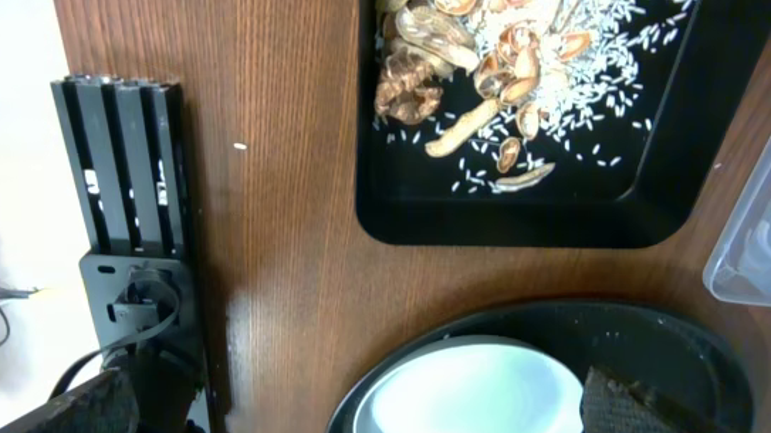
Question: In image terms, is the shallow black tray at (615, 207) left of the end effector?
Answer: no

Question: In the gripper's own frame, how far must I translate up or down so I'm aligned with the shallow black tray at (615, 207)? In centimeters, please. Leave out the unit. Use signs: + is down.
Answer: 4.4

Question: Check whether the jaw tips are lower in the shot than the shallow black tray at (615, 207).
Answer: yes

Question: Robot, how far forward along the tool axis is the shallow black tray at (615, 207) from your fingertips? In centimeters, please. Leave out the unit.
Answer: 19.7

